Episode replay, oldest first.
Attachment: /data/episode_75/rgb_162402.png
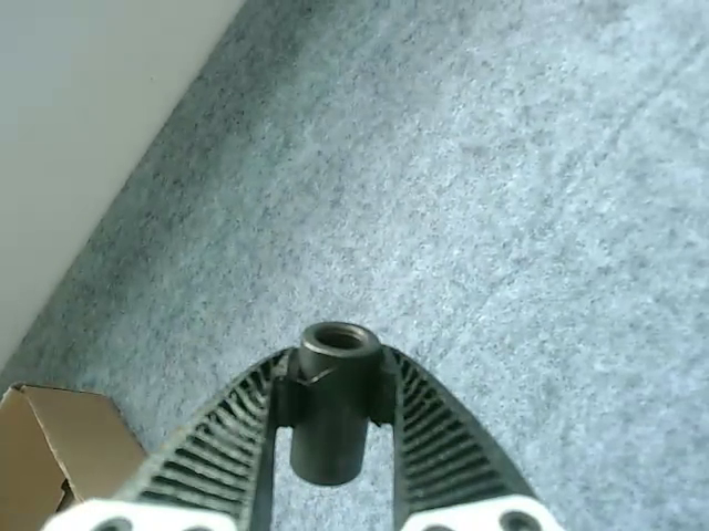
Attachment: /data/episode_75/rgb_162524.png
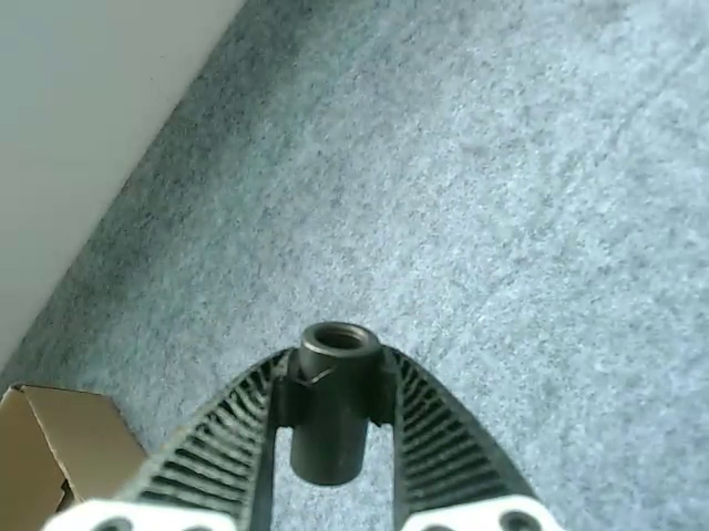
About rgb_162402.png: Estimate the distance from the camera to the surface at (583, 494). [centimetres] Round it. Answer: 16 centimetres
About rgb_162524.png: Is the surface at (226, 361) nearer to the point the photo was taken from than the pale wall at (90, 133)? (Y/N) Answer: Y
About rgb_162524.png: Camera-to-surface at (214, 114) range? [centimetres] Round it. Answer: 35 centimetres
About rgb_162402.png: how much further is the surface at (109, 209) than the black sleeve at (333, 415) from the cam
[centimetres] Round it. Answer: 28 centimetres
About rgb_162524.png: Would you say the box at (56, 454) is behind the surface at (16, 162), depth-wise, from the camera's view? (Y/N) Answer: N
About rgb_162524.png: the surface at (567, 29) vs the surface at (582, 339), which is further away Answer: the surface at (567, 29)
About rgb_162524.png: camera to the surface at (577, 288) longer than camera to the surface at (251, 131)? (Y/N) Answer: N
